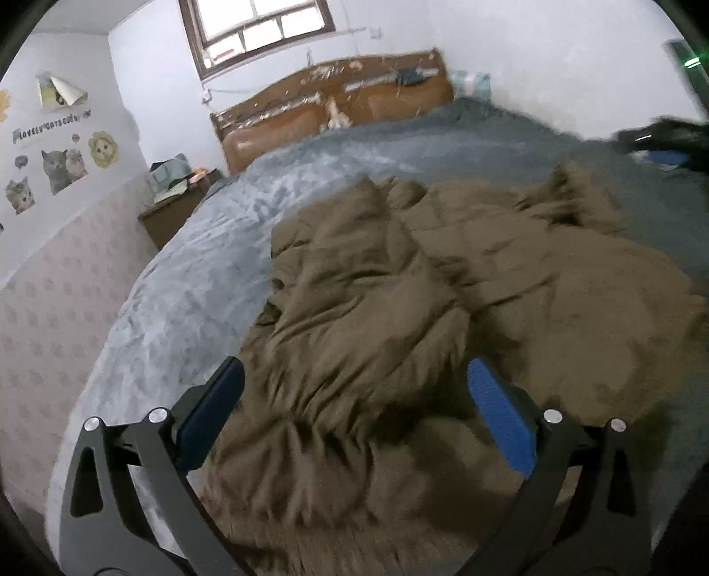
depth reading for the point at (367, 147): 120.2 centimeters
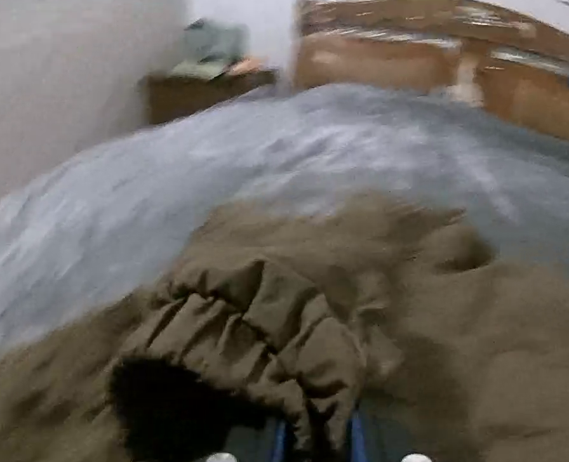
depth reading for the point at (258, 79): 195.3 centimeters
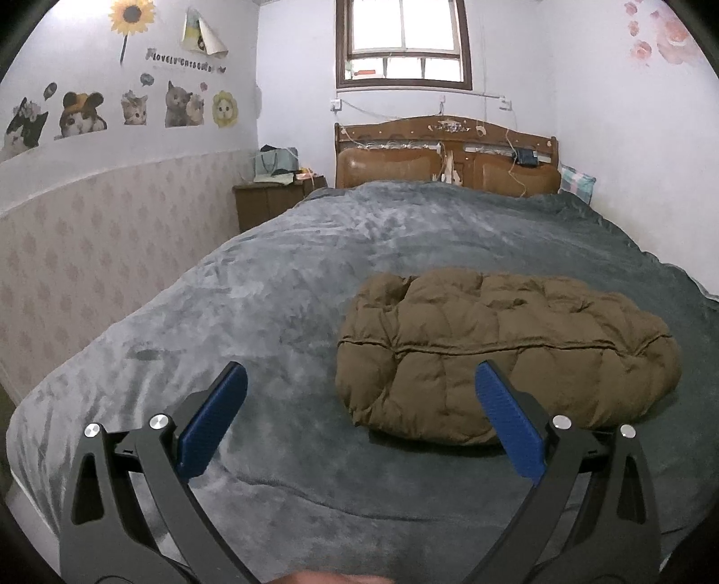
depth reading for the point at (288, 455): 21.6 centimeters
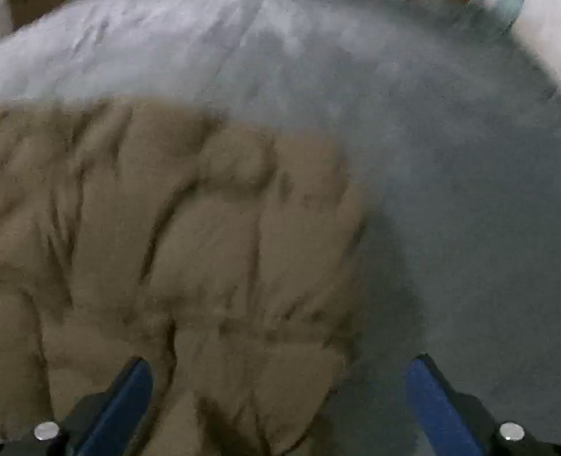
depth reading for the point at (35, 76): 51.8 centimeters
